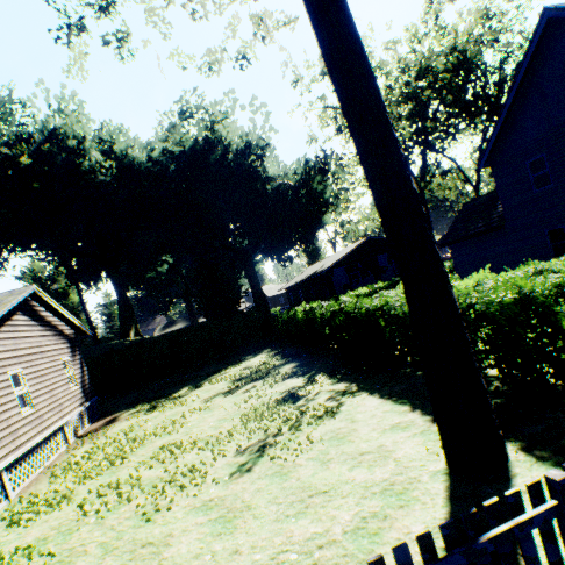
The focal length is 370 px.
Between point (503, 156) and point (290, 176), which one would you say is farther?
point (290, 176)

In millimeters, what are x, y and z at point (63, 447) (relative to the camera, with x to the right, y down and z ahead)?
(-8764, 6595, 14128)

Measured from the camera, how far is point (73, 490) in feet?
29.7

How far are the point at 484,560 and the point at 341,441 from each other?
199 inches

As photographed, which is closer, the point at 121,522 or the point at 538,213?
the point at 121,522

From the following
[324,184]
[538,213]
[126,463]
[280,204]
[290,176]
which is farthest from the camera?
[280,204]

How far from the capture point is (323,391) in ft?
37.7

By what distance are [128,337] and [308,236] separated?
2568 centimetres

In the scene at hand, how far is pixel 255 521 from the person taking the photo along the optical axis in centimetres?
545

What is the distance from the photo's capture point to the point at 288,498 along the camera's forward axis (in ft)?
19.2

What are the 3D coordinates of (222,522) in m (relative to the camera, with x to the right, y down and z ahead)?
(-0.97, 3.90, 5.67)

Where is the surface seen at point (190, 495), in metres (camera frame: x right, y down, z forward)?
(-1.83, 4.23, 6.95)

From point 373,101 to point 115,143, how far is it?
38.3 meters

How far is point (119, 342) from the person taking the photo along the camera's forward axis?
42185 millimetres

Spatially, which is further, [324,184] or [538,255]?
[324,184]

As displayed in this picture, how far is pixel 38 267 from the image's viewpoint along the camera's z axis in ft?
231

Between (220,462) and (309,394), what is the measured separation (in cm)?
411

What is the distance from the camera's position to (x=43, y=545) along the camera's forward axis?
6621 mm

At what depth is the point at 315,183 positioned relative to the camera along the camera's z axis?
126ft

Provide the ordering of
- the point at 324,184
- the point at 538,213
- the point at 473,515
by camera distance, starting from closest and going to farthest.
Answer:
the point at 473,515 < the point at 538,213 < the point at 324,184

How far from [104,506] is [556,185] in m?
21.9

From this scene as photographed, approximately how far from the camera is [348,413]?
8.94 m

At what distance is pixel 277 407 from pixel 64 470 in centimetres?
708
